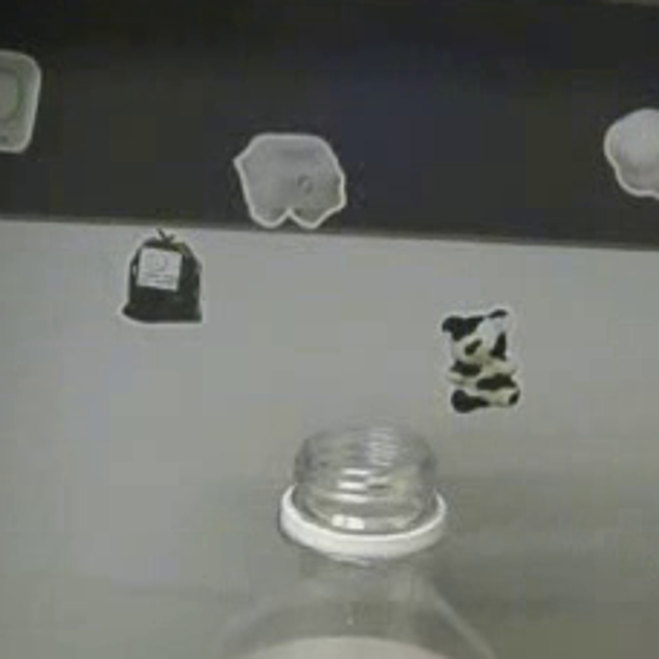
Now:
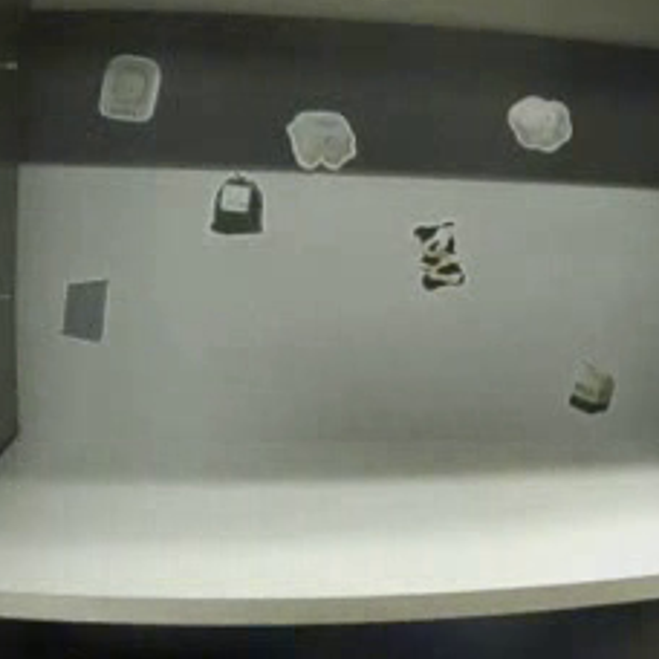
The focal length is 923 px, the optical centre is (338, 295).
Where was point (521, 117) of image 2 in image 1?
[625, 144]
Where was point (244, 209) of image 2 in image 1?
[171, 285]
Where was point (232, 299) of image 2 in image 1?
[158, 412]
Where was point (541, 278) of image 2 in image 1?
[637, 397]
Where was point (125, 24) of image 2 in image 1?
[1, 3]
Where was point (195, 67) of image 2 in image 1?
[99, 67]
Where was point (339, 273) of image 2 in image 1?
[323, 382]
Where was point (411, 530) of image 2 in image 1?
out of view
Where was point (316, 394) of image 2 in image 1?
[286, 549]
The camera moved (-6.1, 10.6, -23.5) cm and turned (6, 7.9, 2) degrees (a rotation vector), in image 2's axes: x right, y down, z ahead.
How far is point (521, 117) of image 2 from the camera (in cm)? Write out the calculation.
Match in image 1: (625, 144)
Lens distortion: too large to triangulate
Depth by eye: about 62.5 cm
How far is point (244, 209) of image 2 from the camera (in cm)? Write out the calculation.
Match in image 1: (171, 285)
Lens distortion: too large to triangulate
Depth by eye: about 62.0 cm
